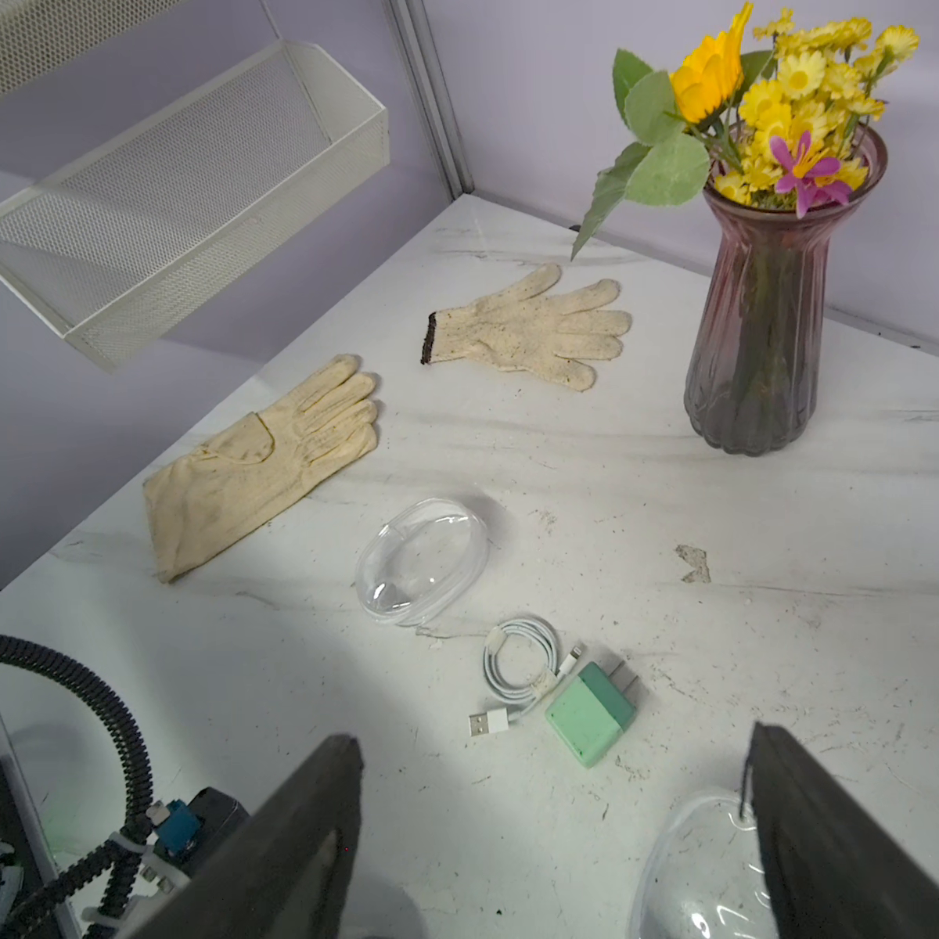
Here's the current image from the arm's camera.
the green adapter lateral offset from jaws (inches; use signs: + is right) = +1.0
